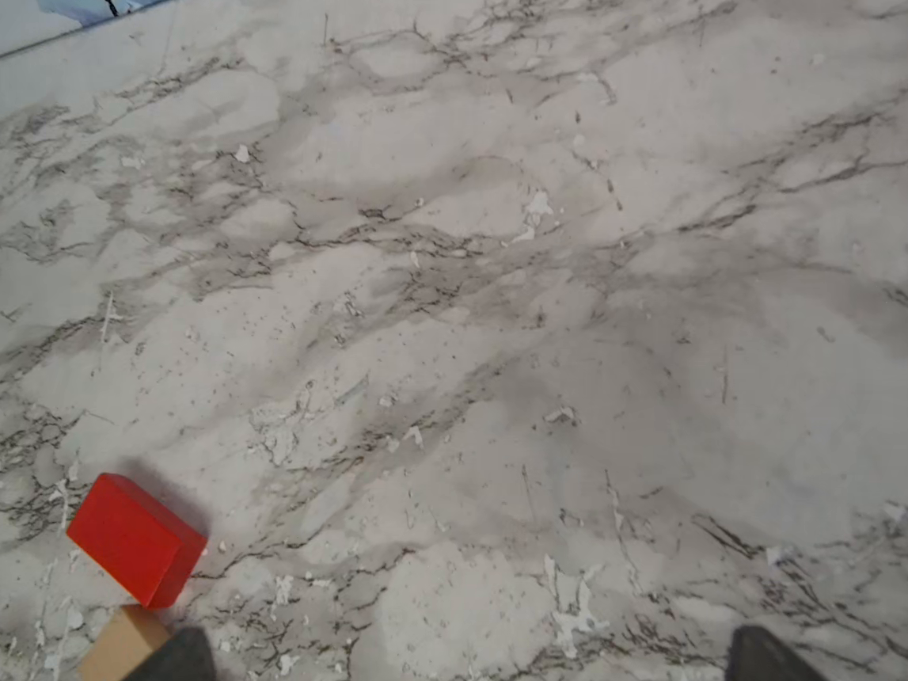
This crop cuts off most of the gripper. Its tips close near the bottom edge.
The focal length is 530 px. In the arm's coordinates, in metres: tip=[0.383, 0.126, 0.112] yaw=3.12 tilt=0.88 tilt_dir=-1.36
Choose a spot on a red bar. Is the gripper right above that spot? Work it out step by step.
Red bar: at (134, 537)
Where the gripper would land: (535, 628)
Error right in the image ≈ -0.170 m
Error up in the image ≈ 0.030 m
Image right, in the arm's axes = (cos(yaw), sin(yaw)) = (cos(3.12), sin(3.12)) = (-1.000, 0.022)
Image up, in the arm's axes = (-sin(yaw), cos(yaw)) = (-0.022, -1.000)
Move = error right × image right + error up × image up = -0.170 × (-1.000, 0.022) + 0.030 × (-0.022, -1.000) = (0.169, -0.034) m
Goal = tip + move = (0.383, 0.126) + (0.169, -0.034) = (0.552, 0.092) m
Length of the move = √(0.169² + (-0.034)²) = 0.172 m
Lined up (within 0.02 m)? 0.172 ≥ 0.02, so no
